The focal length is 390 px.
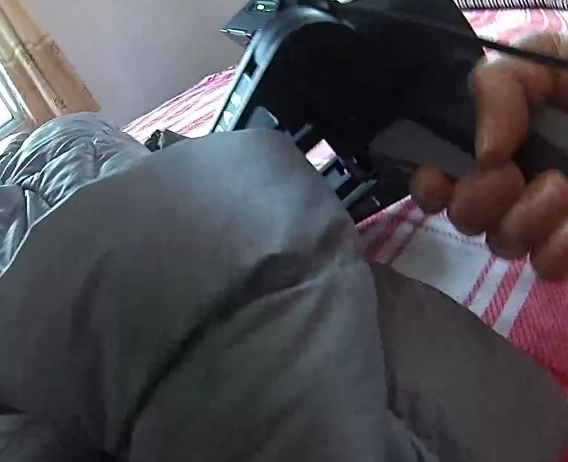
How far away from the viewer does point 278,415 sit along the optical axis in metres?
0.063

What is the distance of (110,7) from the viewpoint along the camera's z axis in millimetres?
1904

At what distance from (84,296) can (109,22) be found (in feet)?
8.027

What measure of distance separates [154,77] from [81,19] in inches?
23.62

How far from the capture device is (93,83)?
193.6 cm

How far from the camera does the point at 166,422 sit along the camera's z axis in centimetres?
6.5

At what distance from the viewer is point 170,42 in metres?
2.177

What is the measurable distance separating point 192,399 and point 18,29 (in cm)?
230.3

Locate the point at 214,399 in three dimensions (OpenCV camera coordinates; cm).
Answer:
(-1.2, 3.1, 6.5)

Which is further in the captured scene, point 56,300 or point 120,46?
point 120,46

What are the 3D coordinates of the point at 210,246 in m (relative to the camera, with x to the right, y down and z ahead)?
(-0.014, 0.003, 0.074)

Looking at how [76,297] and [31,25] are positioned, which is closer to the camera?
[76,297]

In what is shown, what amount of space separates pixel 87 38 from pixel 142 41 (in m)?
0.338

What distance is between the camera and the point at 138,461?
2.54 inches

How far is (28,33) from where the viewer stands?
157.2 centimetres

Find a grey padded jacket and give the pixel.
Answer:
(163, 316)

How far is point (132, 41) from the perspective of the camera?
6.668 ft
